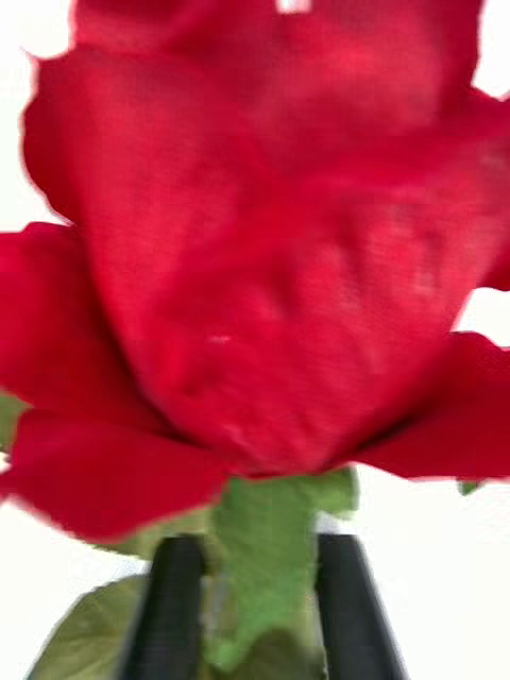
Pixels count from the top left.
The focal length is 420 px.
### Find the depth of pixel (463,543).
10.3 centimetres

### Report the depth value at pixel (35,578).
10.6 centimetres

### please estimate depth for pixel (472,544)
10.3 centimetres

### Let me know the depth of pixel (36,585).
10.6 centimetres

